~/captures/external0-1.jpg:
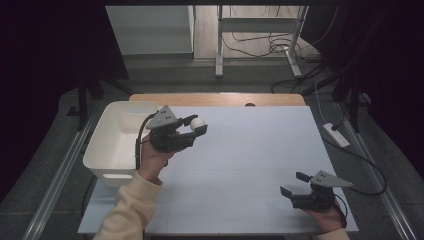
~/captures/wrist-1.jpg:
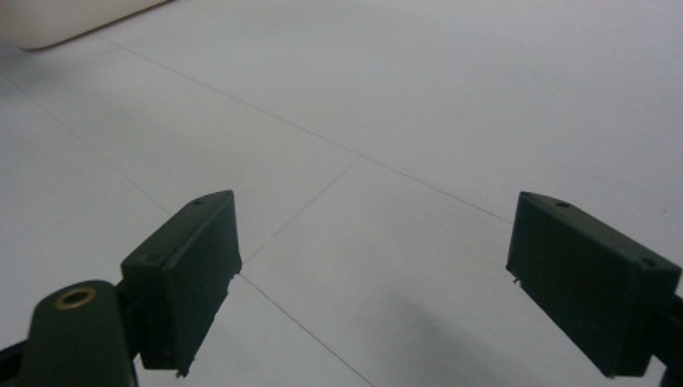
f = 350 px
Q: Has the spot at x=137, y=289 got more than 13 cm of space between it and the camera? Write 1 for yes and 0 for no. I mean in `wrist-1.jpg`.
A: 0
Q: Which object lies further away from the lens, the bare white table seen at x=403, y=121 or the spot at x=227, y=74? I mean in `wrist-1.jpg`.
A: the spot at x=227, y=74
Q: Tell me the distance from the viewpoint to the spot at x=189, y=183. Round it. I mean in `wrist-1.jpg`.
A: 20 cm
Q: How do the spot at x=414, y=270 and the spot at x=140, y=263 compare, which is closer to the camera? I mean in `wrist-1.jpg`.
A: the spot at x=140, y=263
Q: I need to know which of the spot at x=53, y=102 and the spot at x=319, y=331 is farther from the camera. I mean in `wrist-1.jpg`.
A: the spot at x=53, y=102
